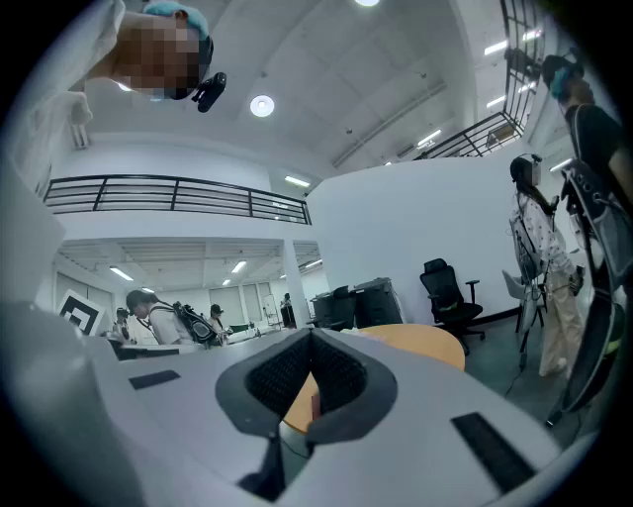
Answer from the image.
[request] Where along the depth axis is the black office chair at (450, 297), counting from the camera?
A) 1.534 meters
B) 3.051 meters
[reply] A) 1.534 meters
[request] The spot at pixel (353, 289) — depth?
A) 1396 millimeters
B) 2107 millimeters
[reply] B) 2107 millimeters
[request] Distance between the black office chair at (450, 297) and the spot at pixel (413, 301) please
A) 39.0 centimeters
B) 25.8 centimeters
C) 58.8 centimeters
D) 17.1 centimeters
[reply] C) 58.8 centimeters
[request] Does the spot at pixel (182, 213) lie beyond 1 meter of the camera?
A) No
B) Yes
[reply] B) Yes
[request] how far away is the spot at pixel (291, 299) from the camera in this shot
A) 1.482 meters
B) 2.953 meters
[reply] B) 2.953 meters
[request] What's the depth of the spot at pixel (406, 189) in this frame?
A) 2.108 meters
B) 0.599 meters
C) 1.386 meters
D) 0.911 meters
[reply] A) 2.108 meters
